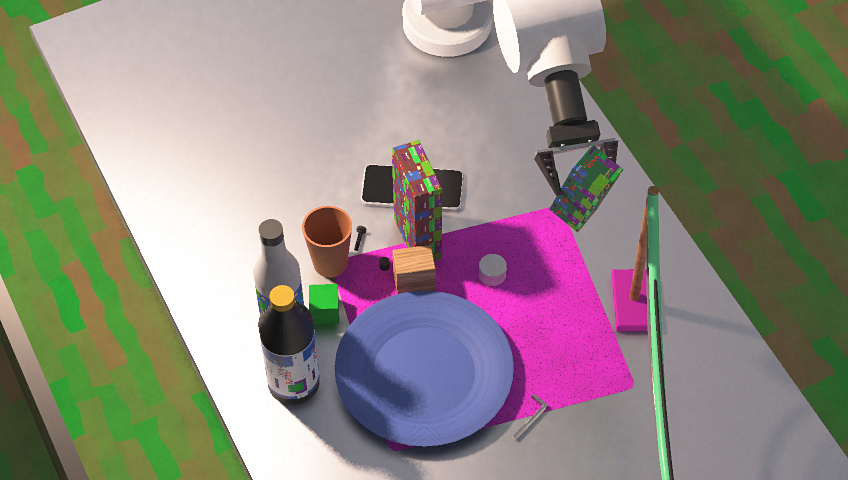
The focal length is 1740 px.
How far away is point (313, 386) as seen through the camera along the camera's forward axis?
2.257 m

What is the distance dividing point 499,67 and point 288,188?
37.6 centimetres

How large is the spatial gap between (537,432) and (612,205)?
0.377 metres

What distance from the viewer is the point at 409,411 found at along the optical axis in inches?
88.83

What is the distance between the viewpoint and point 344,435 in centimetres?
224.2

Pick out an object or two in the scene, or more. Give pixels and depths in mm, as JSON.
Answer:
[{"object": "bottle", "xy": [289, 348], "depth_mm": 2149}, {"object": "block", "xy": [414, 269], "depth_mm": 2319}]

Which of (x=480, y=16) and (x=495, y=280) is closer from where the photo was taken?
(x=495, y=280)

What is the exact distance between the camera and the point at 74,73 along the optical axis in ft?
8.471

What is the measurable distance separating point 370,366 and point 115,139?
0.536 metres

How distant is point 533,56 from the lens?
2103 millimetres

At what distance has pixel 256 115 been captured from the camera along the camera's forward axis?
2.536m

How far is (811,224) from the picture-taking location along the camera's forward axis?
3.323 metres

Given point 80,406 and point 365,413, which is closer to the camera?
point 365,413

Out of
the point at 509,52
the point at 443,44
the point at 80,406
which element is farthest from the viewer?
the point at 80,406

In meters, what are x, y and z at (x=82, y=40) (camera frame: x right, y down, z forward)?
(-0.514, -0.300, 2.618)

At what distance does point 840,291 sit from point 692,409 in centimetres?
107.3

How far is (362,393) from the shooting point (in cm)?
226.4

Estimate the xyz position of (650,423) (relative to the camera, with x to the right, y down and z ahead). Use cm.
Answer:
(29.3, 23.8, 225.0)
